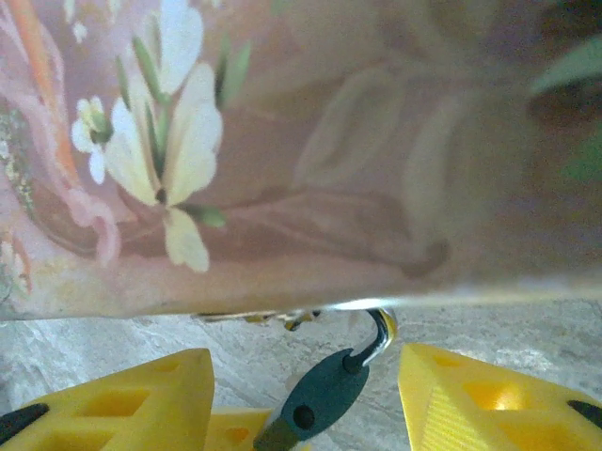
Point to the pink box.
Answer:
[301,141]

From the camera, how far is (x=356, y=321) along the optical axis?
13.5 centimetres

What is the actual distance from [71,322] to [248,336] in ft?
0.695

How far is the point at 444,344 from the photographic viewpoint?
11.7 centimetres

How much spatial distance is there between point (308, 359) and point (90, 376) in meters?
0.241

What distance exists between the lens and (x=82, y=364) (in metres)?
0.306

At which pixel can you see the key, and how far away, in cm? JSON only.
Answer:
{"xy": [274, 437], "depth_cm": 9.7}

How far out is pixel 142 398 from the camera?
0.231ft

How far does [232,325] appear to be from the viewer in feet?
0.585

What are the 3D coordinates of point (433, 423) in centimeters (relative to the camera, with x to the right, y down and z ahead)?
(2.6, 3.9, 7.2)

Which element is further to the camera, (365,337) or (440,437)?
(365,337)

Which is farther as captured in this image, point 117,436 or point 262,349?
point 262,349

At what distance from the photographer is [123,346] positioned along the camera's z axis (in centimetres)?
25.4

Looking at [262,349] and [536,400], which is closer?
[536,400]

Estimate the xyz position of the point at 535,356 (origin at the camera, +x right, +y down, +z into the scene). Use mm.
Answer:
(66, 37, 102)

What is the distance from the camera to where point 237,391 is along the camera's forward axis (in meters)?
0.186

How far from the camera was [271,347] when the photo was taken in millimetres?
165

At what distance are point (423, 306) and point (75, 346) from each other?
308 millimetres

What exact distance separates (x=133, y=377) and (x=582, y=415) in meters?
0.082

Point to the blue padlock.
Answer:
(324,396)
